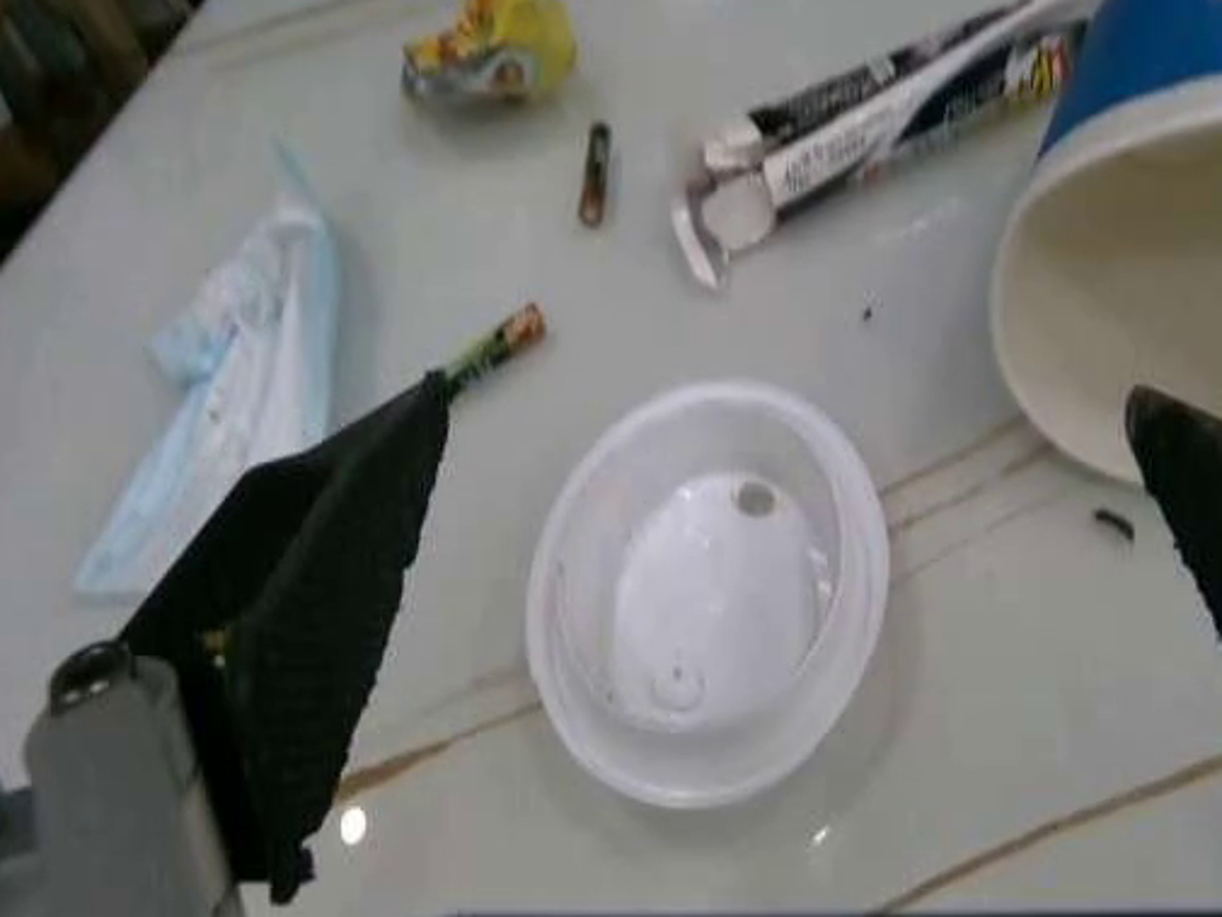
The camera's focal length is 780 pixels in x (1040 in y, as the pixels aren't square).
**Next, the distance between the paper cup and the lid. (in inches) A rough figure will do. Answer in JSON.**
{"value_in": 6}

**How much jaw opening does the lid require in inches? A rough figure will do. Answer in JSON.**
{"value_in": 4}

